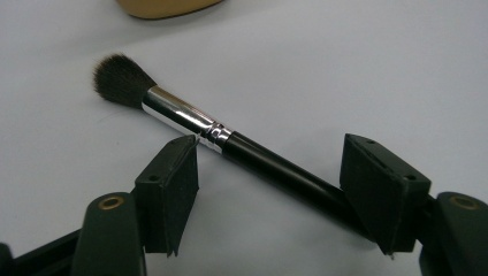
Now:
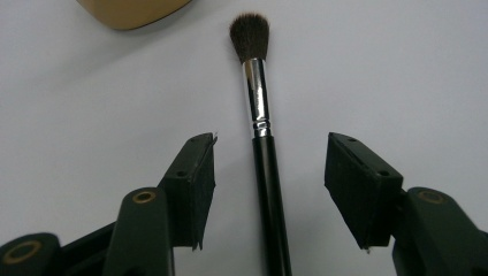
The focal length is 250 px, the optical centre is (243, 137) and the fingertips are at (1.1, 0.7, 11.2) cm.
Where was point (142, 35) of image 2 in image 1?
[158, 26]
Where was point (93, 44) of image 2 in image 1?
[106, 27]
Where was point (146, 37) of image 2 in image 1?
[163, 29]
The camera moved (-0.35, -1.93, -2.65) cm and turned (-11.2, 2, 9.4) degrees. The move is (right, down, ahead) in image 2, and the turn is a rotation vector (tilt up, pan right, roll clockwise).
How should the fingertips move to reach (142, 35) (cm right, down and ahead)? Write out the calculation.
Match in image 1: (158, 26)
Lens distortion: small
Without the rotation = (158, 26) rotated by (11.2, -2, -9.4) degrees = (114, -22)
Disparity in y = -22 - 35 = -57 px
Pixels from centre = -22 - 137 = -159 px
Depth = (focal length * move down - pixels from centre * move ahead) / disparity = (250 * (-1.93) - (-159) * (-2.65)) / (-57) = (-482.5 - 421.35) / (-57) = -903.85 / (-57) = 15.9 cm
Right of the camera = (x - centre x) * depth / focal length = (142 - 243) * 15.9 / 250 = -6.4 cm
Down from the camera = (y - centre y) * depth / focal length = (35 - 137) * 15.9 / 250 = -6.5 cm
Offset = (right, down, depth) - fingertips = (-6.4, -6.5, 15.9) - (1.1, 0.7, 11.2) = (-7.5, -7.2, 4.7) cm
Between the fingers? no
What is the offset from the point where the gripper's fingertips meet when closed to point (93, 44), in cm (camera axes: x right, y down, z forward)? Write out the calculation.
Match in image 1: (106, 27)
Lens distortion: small
Without the rotation = (106, 27) rotated by (11.2, -2, -9.4) degrees = (56, -12)
Disparity in y = -12 - 44 = -56 px
Pixels from centre = -12 - 137 = -149 px
Depth = (focal length * move down - pixels from centre * move ahead) / disparity = (250 * (-1.93) - (-149) * (-2.65)) / (-56) = (-482.5 - 394.85) / (-56) = -877.35 / (-56) = 15.7 cm
Right of the camera = (x - centre x) * depth / focal length = (93 - 243) * 15.7 / 250 = -9.4 cm
Down from the camera = (y - centre y) * depth / focal length = (44 - 137) * 15.7 / 250 = -5.8 cm
Offset = (right, down, depth) - fingertips = (-9.4, -5.8, 15.7) - (1.1, 0.7, 11.2) = (-10.5, -6.5, 4.5) cm
Between the fingers? no
